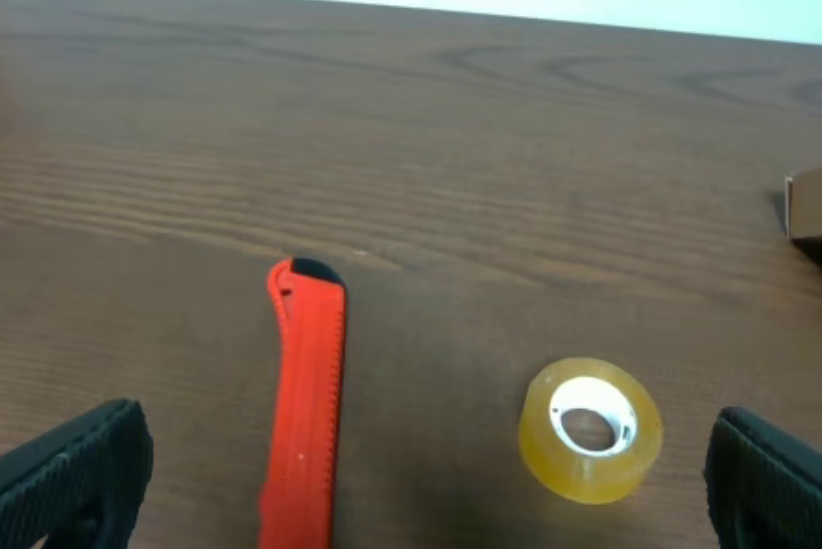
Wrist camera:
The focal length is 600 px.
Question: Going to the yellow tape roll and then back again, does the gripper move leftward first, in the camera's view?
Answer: no

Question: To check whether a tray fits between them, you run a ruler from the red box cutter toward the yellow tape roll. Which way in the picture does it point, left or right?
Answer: right

